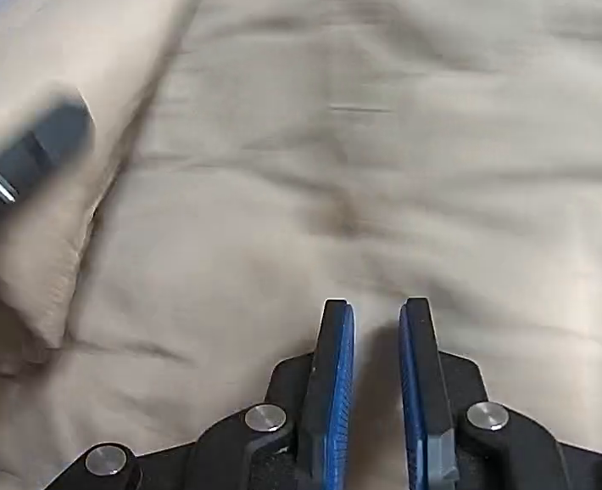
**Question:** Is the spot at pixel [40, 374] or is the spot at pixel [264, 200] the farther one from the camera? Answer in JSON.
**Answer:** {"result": "spot at pixel [40, 374]"}

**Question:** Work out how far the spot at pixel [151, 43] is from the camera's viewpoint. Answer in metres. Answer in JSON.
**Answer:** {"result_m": 0.161}

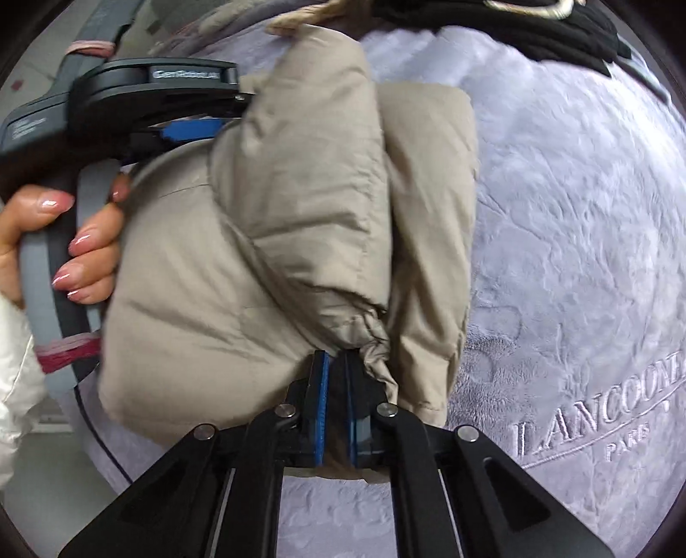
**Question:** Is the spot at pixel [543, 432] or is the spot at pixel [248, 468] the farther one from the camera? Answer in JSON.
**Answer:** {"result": "spot at pixel [543, 432]"}

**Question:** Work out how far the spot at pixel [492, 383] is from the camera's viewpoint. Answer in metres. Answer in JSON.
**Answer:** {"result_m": 0.131}

